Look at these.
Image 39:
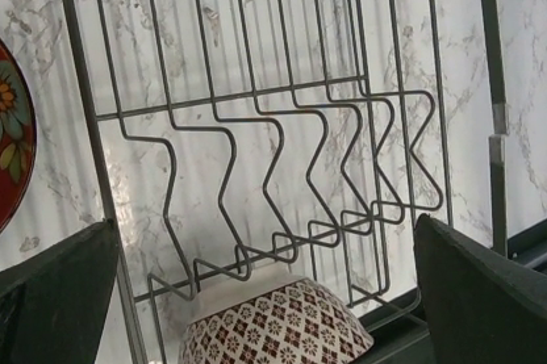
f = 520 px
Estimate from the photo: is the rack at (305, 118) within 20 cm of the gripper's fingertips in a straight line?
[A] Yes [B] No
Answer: [B] No
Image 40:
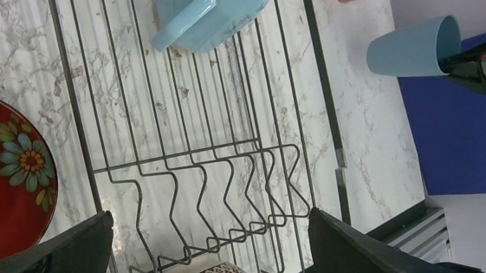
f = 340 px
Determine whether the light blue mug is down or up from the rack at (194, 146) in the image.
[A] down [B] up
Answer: [B] up
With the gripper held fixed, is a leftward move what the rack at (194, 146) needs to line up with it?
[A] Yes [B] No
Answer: [B] No
